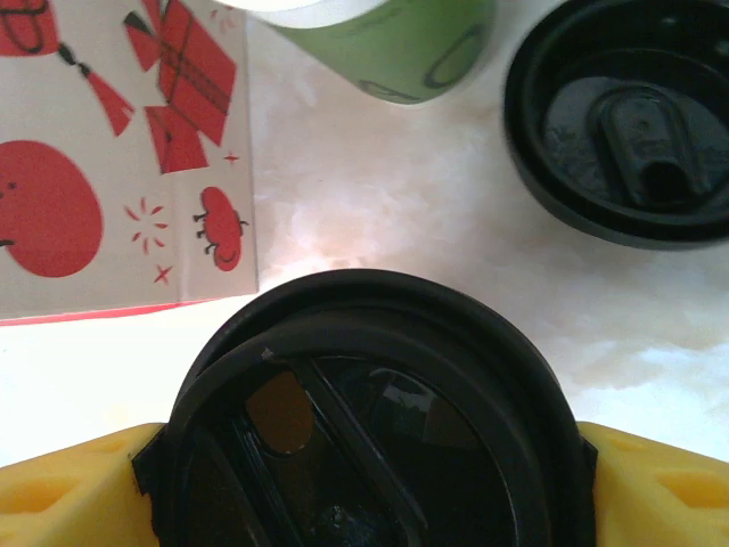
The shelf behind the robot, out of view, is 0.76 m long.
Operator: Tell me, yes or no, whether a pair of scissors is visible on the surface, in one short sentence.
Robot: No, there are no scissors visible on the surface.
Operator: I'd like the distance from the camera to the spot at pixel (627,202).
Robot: 13.7 cm
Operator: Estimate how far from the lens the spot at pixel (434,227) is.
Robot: 19.5 cm
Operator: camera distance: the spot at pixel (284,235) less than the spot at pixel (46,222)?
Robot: no
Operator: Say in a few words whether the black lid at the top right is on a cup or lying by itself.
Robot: Lying by itself
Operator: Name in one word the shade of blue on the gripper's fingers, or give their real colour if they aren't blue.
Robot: Yellow
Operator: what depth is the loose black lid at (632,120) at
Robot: 14.7 cm
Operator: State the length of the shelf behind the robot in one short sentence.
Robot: The shelf behind the robot is 0.76 m long.
